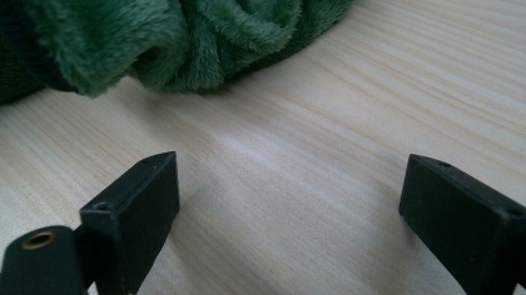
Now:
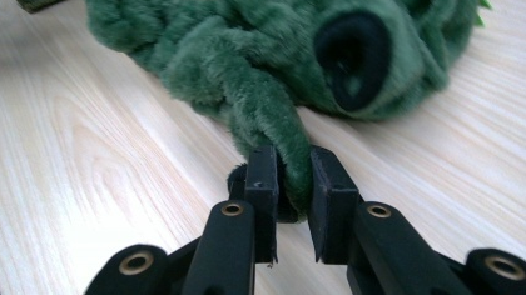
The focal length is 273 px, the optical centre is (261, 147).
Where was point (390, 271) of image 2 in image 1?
on the gripper
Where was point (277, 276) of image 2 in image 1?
out of view
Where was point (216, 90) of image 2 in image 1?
out of view
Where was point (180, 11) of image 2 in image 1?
out of view
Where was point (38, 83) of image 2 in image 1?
out of view
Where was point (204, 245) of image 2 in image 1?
on the gripper
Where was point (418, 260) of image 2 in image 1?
on the gripper
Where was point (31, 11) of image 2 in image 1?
out of view
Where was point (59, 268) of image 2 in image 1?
out of view
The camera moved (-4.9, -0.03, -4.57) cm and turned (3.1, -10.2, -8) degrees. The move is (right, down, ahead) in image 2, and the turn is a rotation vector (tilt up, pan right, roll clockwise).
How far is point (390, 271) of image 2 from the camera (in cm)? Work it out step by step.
Match in image 1: it moves with the camera, so can't triangulate
Estimated depth ≈ 5.3 cm
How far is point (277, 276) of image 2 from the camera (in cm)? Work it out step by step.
Match in image 1: out of view, so can't triangulate
Estimated depth ≈ 13.4 cm
